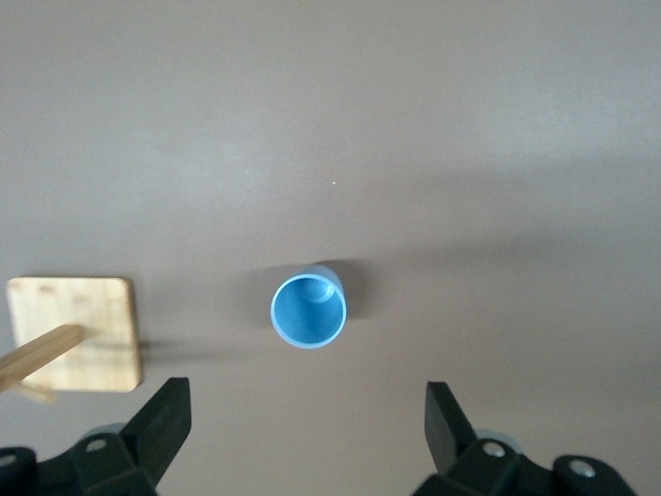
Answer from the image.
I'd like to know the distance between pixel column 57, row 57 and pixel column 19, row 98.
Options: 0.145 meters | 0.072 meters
0.072 meters
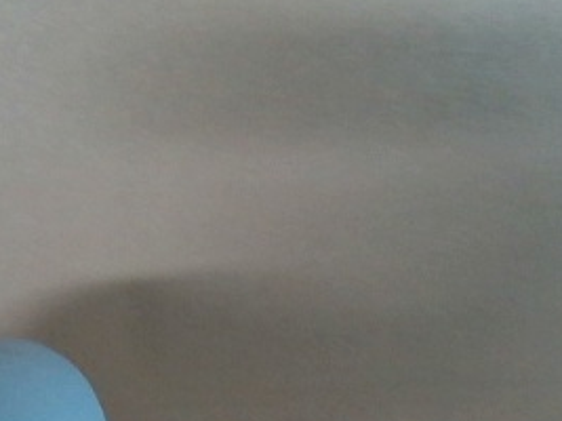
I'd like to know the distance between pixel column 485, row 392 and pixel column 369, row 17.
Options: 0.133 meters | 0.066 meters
0.133 meters
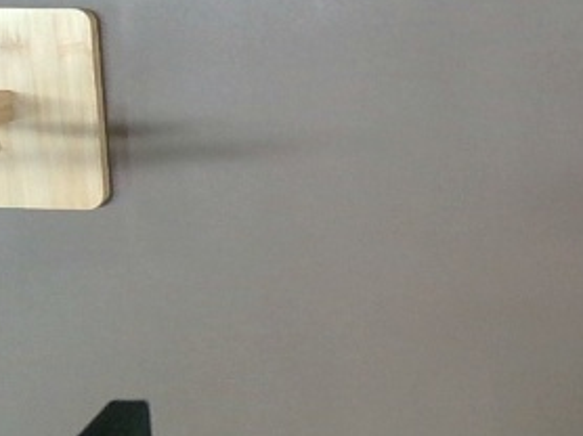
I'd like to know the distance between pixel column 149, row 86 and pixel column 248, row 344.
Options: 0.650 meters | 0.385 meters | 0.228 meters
0.228 meters
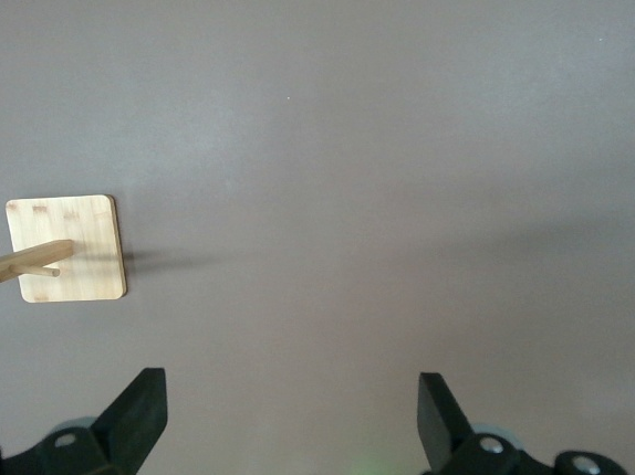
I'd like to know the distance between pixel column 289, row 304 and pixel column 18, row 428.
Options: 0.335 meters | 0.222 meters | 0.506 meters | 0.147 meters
0.506 meters
